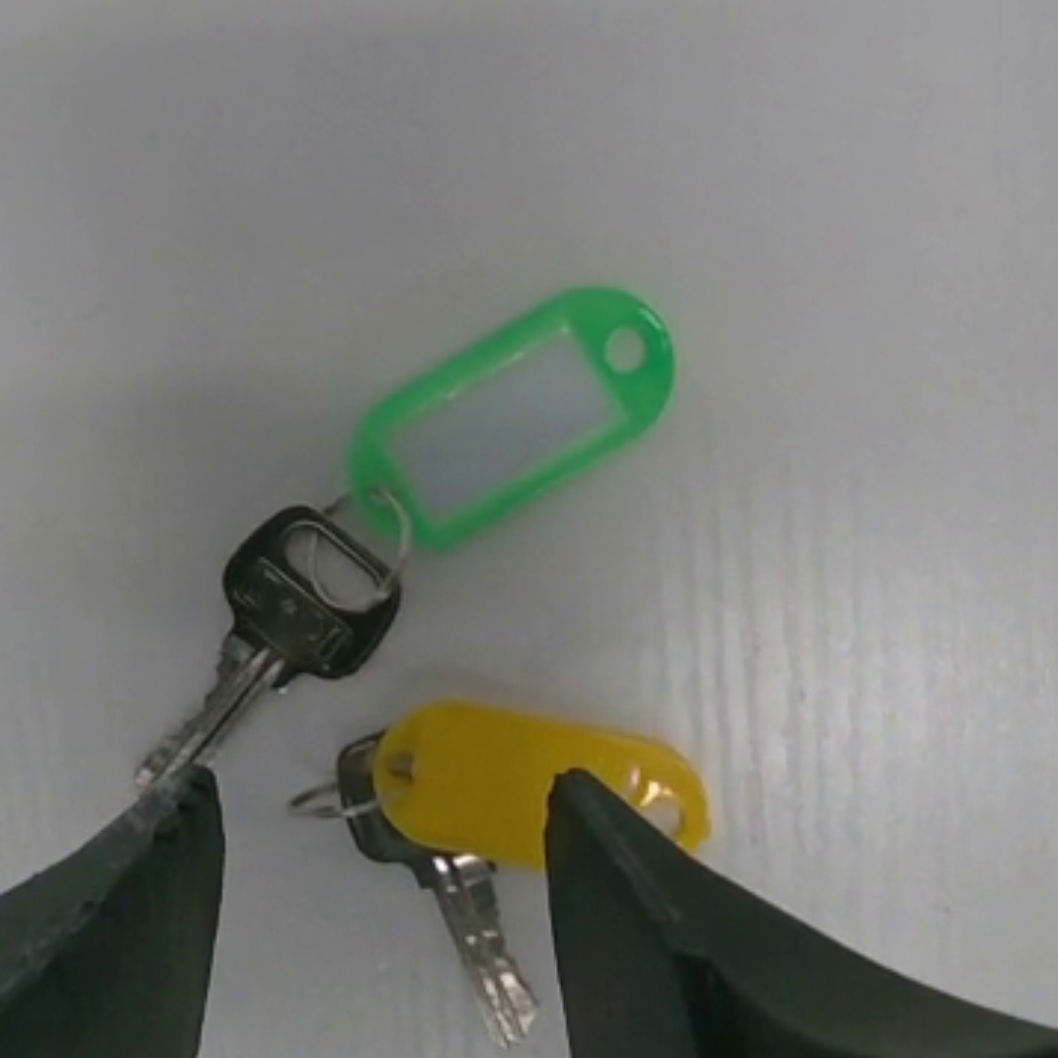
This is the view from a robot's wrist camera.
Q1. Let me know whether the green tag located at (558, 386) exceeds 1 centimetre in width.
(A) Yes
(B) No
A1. (A)

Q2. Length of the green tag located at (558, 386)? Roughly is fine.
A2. 5 centimetres.

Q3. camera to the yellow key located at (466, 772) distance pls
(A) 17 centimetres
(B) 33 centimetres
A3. (A)

